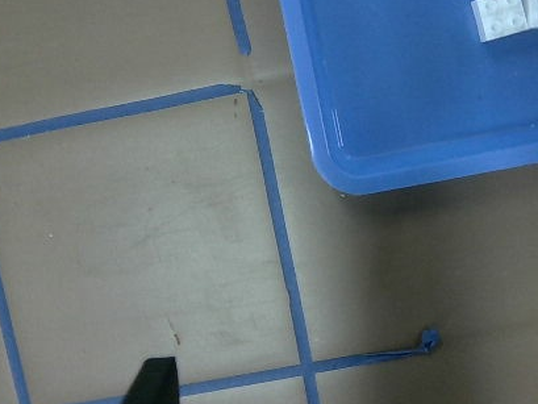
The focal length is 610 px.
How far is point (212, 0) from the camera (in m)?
0.477
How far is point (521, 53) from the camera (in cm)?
47.3
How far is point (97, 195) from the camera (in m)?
0.494
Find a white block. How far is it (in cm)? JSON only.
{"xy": [499, 12], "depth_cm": 45.2}
